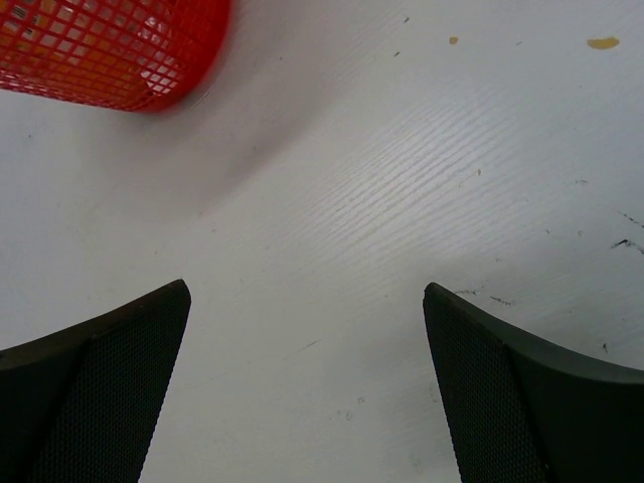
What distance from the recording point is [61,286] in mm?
439

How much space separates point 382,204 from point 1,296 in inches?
20.57

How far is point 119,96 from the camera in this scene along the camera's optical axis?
32.0 cm

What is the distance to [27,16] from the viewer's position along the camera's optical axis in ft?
0.739

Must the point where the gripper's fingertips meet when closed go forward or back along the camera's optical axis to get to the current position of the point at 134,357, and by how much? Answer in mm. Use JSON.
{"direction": "back", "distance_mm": 42}

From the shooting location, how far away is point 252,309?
0.313 m

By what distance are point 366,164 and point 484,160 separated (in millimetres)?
75

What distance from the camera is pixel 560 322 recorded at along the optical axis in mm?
215

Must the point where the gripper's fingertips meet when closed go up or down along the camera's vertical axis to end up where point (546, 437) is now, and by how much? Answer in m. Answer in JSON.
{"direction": "down", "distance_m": 0.017}

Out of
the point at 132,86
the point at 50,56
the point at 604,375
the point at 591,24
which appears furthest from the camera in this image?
the point at 132,86

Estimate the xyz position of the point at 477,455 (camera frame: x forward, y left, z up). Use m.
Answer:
(0.099, -0.039, -0.053)

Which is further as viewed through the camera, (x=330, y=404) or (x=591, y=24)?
(x=330, y=404)

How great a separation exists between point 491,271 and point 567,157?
0.243 feet

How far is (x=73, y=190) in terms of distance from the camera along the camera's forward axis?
42.9 centimetres

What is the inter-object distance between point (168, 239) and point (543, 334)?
0.996 feet

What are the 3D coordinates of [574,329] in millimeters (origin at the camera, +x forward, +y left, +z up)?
(212, -137, -45)

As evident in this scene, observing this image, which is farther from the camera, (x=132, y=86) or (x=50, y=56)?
(x=132, y=86)

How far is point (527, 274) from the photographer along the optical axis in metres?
0.223

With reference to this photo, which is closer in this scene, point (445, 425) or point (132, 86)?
point (445, 425)

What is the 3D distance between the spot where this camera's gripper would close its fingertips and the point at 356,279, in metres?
0.126

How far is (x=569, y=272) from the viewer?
21.3 centimetres

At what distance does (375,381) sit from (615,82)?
0.221 meters

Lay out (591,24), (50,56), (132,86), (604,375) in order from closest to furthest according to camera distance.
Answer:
1. (604,375)
2. (591,24)
3. (50,56)
4. (132,86)

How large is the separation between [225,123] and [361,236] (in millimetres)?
155

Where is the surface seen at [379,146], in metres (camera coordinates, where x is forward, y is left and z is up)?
(0.264, -0.039, 0.068)

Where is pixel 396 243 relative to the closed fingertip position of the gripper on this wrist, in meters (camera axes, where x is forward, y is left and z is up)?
(0.109, -0.055, 0.020)

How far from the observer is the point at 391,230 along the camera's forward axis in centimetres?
26.0
